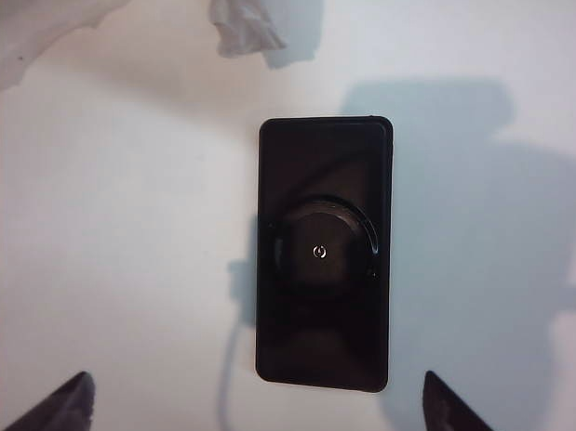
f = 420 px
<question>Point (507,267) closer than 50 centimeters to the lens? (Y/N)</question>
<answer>Y</answer>
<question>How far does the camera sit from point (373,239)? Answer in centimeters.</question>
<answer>I'd say 21.2 centimeters.</answer>
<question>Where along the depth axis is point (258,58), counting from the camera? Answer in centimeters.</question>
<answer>Approximately 24.1 centimeters.</answer>
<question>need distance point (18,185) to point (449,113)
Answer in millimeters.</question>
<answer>I get 264 millimeters.</answer>
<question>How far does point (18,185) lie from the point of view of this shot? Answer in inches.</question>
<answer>It's roughly 10.8 inches from the lens.</answer>
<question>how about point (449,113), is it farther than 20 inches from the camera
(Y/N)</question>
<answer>N</answer>
